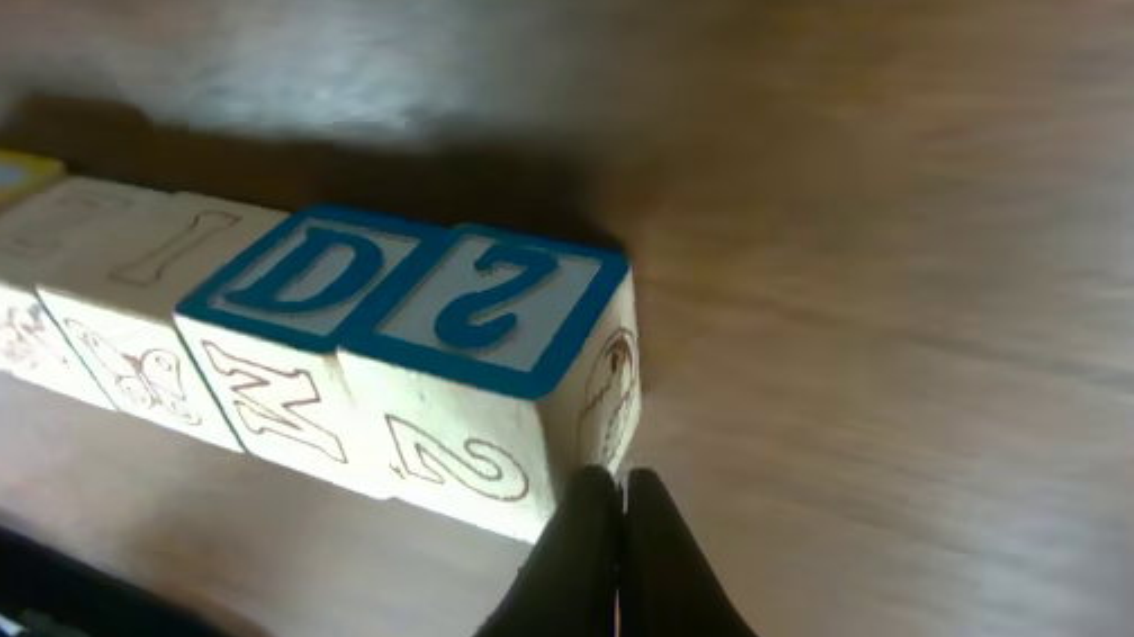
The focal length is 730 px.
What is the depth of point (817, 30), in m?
0.076
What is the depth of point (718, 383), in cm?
11.1
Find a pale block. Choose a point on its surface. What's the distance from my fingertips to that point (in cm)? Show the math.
Where the fingertips would meet: at (612, 504), depth ≈ 9.5 cm
Pale block: at (113, 293), depth ≈ 10.7 cm
Ahead = object depth - fingertip depth = 10.7 - 9.5 = 1.2 cm
Right of the fingertips ≈ -7.4 cm
Down from the fingertips ≈ -2.6 cm
Total distance = sqrt(ahead^2 + right^2 + down^2) = sqrt(1.2^2 + (-7.4)^2 + (-2.6)^2) = 7.9 cm
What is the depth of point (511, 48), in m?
0.092
